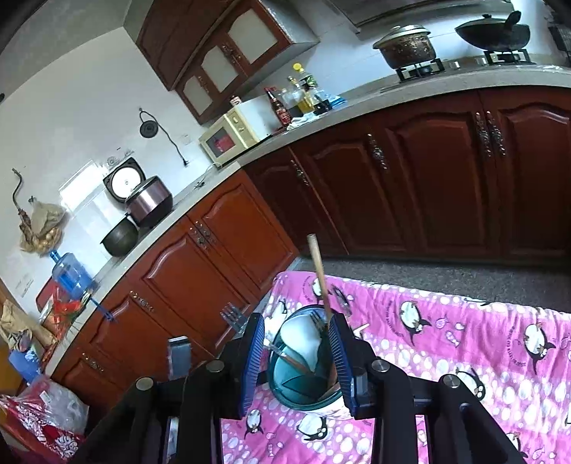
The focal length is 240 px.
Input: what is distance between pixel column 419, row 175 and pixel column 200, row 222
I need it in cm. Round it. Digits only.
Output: 101
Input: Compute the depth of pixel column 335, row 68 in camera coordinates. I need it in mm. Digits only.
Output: 1133
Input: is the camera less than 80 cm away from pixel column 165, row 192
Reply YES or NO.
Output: NO
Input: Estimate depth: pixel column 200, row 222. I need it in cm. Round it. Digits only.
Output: 116
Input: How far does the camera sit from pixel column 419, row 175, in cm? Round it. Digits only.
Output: 75
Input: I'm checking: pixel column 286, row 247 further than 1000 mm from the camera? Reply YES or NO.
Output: YES
